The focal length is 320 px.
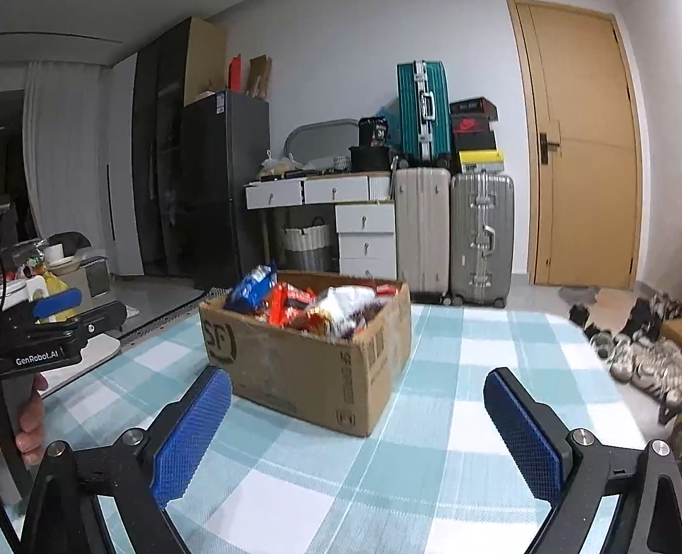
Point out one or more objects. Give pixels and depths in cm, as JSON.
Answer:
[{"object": "table", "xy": [446, 494], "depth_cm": 20.8}]

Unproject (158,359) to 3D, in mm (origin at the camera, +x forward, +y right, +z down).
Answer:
(460, -309, 135)

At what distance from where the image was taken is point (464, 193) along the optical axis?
6.378 ft

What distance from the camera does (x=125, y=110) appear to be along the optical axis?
95.35 inches

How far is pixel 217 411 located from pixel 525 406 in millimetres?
96

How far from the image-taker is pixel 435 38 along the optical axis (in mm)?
1975

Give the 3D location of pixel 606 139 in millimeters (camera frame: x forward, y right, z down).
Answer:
(1698, 2103, -1127)

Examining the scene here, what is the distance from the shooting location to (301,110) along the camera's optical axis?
2.383 m

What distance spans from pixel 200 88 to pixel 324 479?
2.894 metres

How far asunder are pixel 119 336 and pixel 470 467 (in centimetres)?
212.8

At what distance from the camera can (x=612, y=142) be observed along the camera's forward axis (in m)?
1.672

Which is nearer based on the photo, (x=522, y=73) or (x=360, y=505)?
(x=360, y=505)

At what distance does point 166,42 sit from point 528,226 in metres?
3.677

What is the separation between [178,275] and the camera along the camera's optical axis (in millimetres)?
2734

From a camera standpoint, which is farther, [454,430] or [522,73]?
[522,73]

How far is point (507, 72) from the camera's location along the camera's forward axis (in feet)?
6.238

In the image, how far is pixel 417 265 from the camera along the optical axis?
2194 mm

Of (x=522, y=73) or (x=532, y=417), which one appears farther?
(x=522, y=73)
